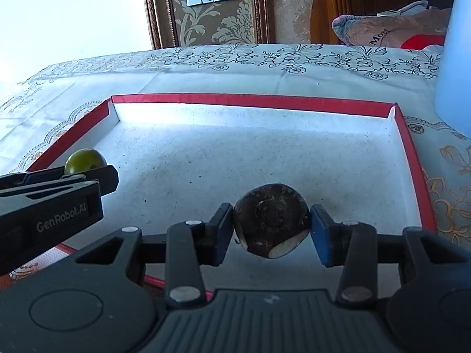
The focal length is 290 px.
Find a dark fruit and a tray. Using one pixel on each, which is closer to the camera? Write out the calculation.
Dark fruit: at (272, 216), depth ≈ 12.7 cm
Tray: at (184, 154), depth ≈ 26.3 cm
Compare the depths: 12.7 < 26.3
Closer to the camera: dark fruit
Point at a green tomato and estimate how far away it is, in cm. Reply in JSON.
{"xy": [84, 160], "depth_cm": 17.3}
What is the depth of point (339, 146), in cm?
25.7
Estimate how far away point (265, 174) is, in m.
0.234
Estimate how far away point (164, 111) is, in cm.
30.3
